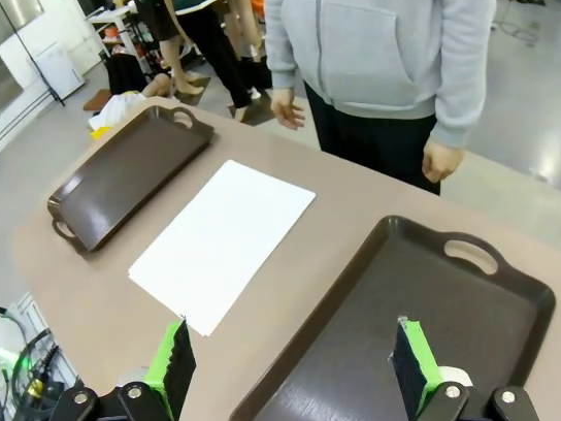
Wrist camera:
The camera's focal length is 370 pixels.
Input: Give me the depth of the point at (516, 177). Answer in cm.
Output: 158.5
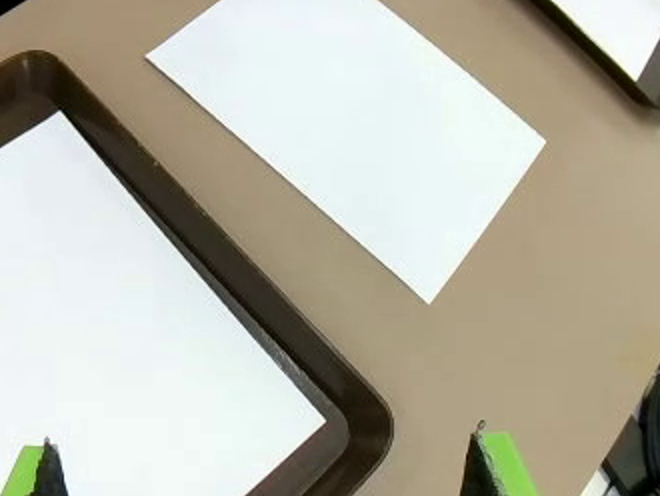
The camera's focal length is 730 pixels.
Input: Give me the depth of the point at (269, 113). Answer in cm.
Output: 56.4
